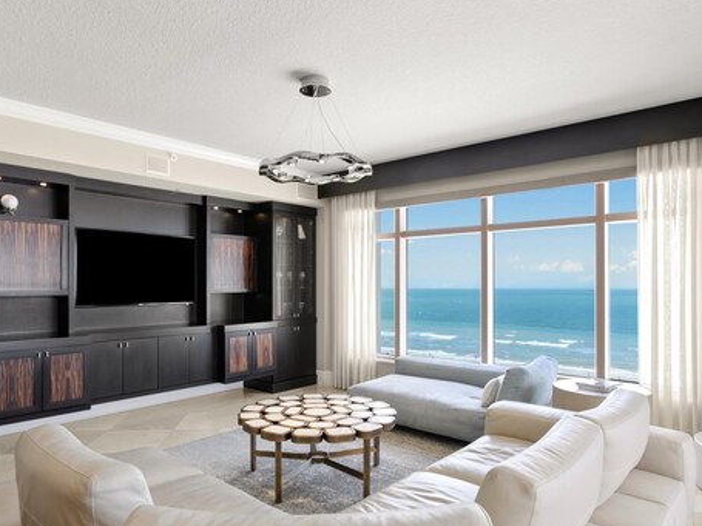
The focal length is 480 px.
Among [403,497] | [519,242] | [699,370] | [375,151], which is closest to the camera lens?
[403,497]

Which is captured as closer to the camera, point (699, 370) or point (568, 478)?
point (568, 478)

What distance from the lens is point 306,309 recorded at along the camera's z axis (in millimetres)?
6519

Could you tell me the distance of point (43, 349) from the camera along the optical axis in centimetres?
413

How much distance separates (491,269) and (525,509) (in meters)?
4.27

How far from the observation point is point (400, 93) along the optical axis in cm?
366

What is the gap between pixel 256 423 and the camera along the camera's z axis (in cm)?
314

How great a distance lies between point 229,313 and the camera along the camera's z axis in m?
6.25

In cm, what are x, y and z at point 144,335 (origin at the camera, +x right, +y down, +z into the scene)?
(-223, 78, 504)

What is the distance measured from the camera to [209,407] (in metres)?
5.20

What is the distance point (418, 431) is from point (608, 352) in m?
1.91

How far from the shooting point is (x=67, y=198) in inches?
181

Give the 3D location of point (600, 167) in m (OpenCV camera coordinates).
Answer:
(2.27, -0.87, 4.44)

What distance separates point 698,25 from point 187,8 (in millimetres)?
2779

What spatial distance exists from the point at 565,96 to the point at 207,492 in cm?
367

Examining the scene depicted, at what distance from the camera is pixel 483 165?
503 centimetres

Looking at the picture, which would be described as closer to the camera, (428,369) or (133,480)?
(133,480)

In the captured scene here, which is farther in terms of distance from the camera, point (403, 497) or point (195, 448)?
point (195, 448)

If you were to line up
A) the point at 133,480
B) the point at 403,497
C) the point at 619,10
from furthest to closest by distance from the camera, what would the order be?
the point at 619,10, the point at 403,497, the point at 133,480

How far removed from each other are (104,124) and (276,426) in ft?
10.2

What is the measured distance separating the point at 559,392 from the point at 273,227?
3.84 m

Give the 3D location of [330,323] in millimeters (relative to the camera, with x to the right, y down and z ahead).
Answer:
(-281, 834, 6513)

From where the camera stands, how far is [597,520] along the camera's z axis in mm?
1817
